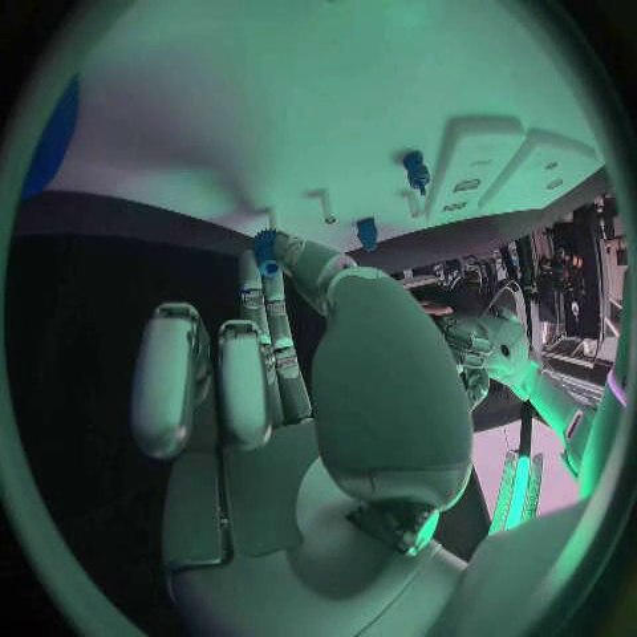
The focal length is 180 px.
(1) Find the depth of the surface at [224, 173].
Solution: The depth is 7.7 centimetres.
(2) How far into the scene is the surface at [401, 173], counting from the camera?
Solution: About 10.0 centimetres.
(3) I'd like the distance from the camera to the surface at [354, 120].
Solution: Looks like 6.2 centimetres.
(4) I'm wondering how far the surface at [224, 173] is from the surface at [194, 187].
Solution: The distance is about 2.0 centimetres.
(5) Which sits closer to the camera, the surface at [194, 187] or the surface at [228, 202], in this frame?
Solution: That would be the surface at [194, 187].
